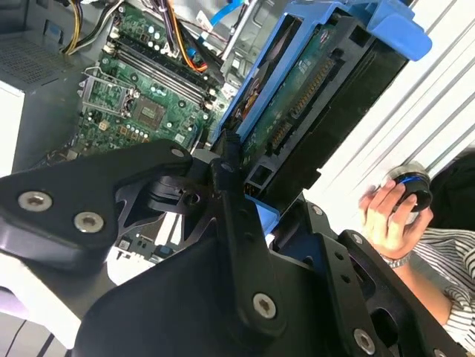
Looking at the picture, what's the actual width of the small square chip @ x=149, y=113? roughly 42 millimetres
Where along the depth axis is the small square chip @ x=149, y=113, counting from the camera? roughly 439 millimetres
